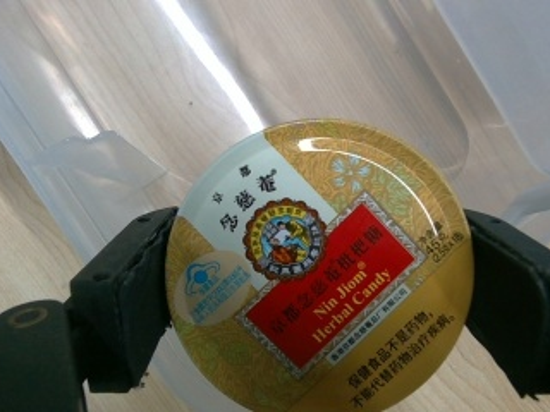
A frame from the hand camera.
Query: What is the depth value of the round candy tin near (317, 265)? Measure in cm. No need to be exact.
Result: Looks like 8cm.
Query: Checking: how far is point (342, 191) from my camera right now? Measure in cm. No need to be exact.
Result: Roughly 7cm from the viewpoint.
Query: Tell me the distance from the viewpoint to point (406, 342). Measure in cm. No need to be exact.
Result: Estimated at 8cm.
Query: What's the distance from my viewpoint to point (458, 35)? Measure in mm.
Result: I'd estimate 220mm.
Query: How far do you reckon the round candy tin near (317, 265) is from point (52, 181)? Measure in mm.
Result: The distance is about 78mm.
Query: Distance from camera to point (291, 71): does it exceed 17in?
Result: no
